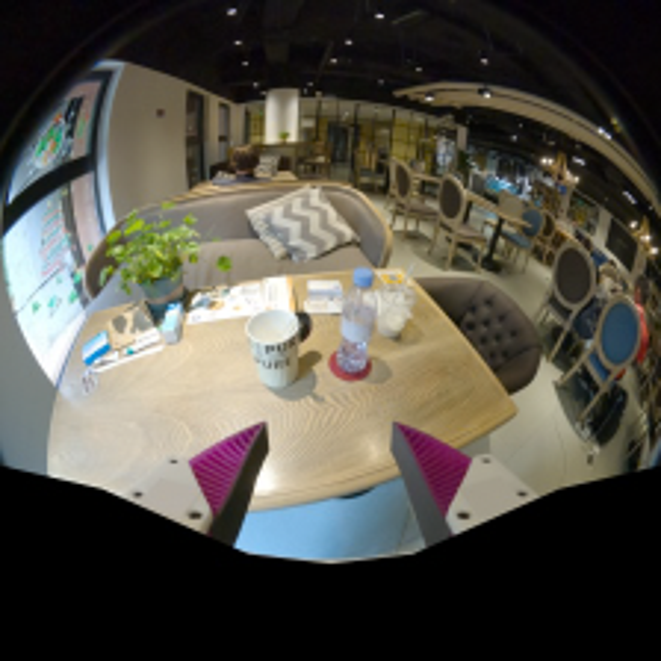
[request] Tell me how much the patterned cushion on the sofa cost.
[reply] I can't tell what the cushion cost from a photo.
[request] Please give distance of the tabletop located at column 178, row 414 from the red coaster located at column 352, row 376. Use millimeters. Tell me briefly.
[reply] Just about 359 millimetres.
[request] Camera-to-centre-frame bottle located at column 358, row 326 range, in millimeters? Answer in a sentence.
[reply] The depth is 421 millimetres.
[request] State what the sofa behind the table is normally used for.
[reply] Sitting on.
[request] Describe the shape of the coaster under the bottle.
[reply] The coaster is round and flat.
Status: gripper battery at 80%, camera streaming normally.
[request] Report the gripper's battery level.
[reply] 80%
